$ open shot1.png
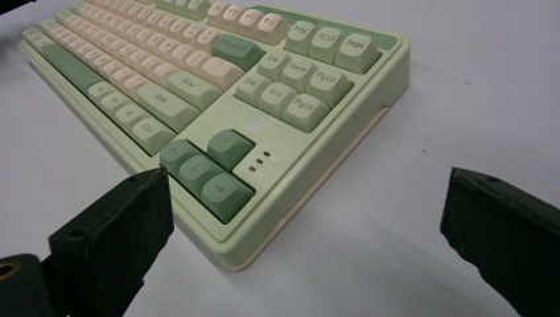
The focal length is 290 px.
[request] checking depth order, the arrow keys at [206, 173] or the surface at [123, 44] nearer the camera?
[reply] the arrow keys at [206, 173]
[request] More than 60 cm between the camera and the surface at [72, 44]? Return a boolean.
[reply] false
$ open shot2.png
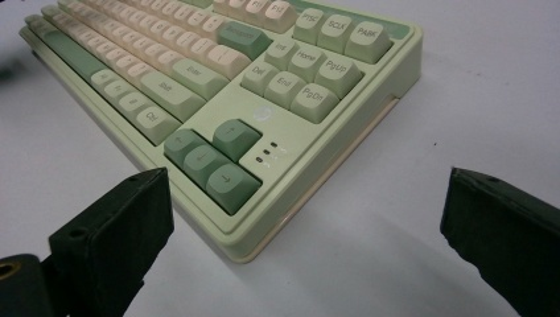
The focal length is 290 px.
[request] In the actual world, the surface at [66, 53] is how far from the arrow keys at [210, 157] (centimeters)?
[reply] roughly 19.4 cm
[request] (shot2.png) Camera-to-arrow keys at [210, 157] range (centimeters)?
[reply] roughly 13.0 cm
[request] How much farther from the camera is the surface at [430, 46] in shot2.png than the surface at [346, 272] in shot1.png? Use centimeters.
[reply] 6.9 cm
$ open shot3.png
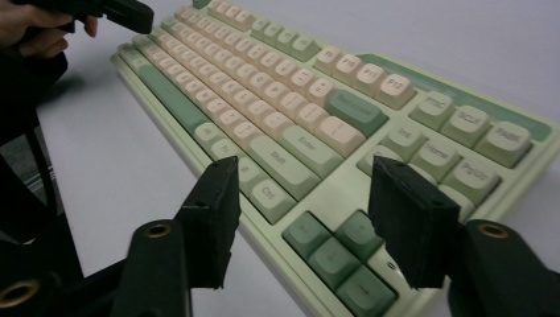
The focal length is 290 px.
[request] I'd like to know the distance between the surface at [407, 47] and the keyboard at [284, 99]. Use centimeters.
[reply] roughly 13.7 cm
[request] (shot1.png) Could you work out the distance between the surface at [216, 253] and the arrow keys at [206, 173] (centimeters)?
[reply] roughly 3.5 cm
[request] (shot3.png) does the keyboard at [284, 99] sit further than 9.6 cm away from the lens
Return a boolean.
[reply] true
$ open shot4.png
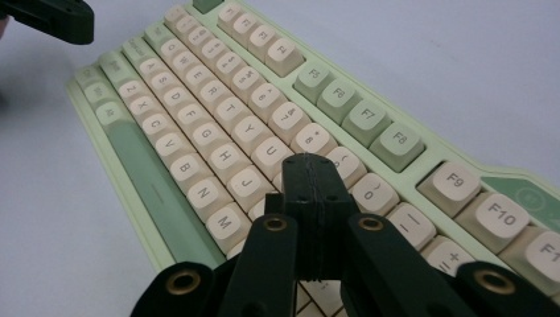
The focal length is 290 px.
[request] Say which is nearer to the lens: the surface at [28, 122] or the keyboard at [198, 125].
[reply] the keyboard at [198, 125]
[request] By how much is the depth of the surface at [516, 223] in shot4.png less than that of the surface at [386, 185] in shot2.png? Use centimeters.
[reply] 3.4 cm
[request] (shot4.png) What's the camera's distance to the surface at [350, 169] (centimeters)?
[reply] roughly 12.8 cm
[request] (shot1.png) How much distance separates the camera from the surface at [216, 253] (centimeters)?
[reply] roughly 12.0 cm
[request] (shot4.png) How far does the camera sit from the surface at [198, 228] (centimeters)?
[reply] roughly 13.3 cm
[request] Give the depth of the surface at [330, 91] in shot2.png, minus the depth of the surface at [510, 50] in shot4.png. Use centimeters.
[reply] -5.6 cm
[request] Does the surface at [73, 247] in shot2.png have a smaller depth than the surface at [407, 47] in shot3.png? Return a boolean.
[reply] true
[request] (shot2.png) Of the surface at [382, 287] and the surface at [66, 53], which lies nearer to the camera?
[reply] the surface at [382, 287]
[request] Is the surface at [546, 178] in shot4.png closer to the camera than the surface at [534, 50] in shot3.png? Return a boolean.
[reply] true
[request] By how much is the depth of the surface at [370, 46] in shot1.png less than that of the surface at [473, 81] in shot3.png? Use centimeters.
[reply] 6.6 cm
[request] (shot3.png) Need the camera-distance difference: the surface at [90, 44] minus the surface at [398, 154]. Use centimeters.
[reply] roughly 25.1 cm
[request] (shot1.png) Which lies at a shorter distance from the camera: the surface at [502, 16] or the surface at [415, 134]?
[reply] the surface at [415, 134]
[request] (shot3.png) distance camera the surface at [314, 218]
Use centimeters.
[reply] roughly 15.0 cm
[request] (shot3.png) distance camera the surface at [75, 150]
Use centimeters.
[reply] roughly 26.2 cm
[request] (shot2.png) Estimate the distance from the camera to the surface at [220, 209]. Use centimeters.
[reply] roughly 12.1 cm
